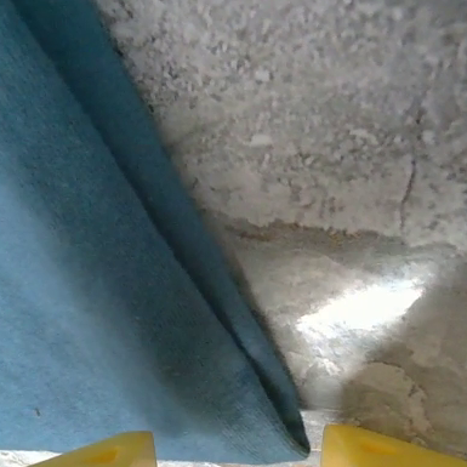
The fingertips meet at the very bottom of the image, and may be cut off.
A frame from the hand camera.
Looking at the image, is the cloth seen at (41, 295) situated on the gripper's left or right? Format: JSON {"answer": "left"}
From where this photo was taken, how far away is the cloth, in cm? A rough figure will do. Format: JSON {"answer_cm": 11}
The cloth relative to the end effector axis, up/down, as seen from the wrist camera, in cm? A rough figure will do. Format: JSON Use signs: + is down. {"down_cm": -2}
